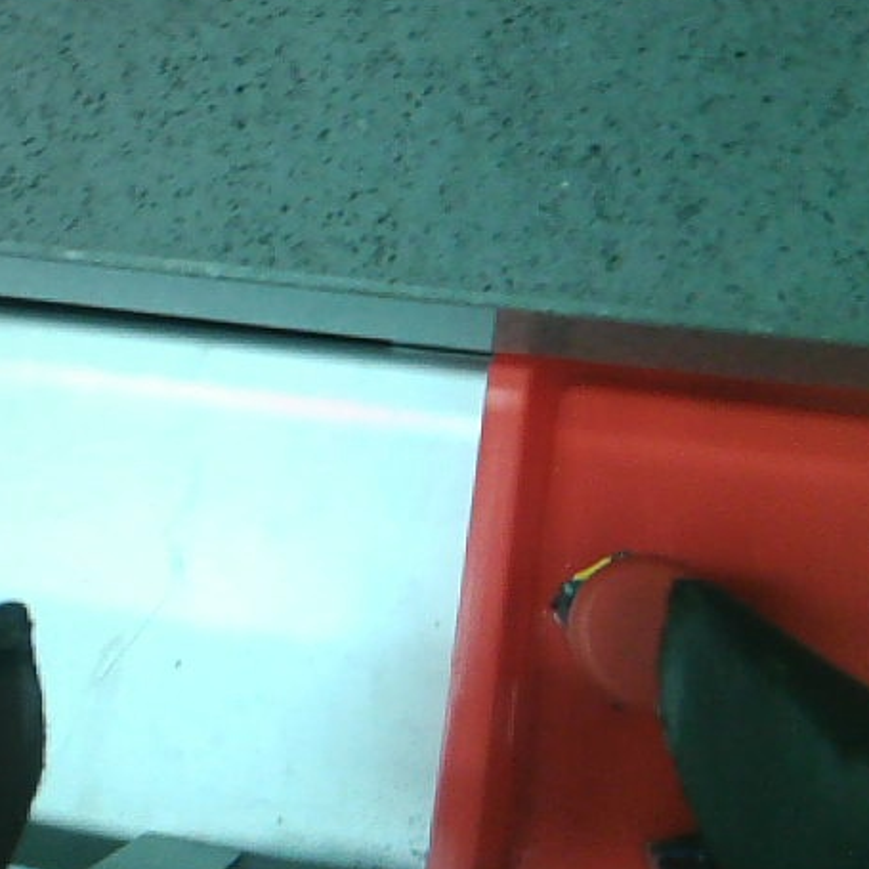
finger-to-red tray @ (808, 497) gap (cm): 22.8
